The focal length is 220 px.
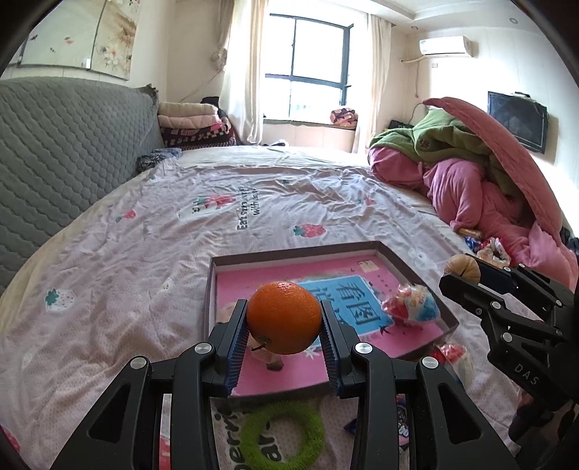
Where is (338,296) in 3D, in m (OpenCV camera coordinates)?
(0.074, 0.070, 0.308)

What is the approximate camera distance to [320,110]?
10.004 ft

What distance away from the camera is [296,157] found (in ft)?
4.074

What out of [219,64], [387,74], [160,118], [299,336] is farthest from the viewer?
[387,74]

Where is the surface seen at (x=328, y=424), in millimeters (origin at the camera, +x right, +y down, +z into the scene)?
(39, 165, 158)

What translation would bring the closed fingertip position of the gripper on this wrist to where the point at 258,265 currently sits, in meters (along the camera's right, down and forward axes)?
(-0.043, -0.006, 0.228)

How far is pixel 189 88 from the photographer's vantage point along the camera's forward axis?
75.91 inches

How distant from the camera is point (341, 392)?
0.065 meters

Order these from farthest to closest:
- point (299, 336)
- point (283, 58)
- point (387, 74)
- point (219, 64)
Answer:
point (283, 58), point (387, 74), point (219, 64), point (299, 336)

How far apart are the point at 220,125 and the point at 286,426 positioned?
194.2 cm

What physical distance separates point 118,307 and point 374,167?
105.8 centimetres

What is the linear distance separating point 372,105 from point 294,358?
3142mm

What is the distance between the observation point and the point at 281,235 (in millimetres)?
455

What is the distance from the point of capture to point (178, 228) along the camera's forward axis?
442 mm

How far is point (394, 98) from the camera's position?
2416 mm

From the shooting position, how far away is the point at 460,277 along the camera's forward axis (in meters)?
0.120

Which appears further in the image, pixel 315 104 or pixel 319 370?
pixel 315 104

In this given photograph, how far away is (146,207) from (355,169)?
0.835 meters

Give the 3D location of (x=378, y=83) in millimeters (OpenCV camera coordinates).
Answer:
(1254, -2228, 2220)

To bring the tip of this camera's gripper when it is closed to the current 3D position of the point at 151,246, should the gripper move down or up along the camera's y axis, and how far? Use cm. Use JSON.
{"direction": "up", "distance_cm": 3.7}

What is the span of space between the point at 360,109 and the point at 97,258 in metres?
3.247

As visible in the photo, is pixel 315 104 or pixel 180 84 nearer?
pixel 180 84

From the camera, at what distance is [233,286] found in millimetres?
320

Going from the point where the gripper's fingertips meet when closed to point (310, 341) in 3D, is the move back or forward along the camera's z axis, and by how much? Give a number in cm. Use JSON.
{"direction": "back", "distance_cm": 3.1}

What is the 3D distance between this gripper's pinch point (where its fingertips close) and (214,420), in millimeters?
143

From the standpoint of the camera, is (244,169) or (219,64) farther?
(219,64)

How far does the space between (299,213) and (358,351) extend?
0.484 m
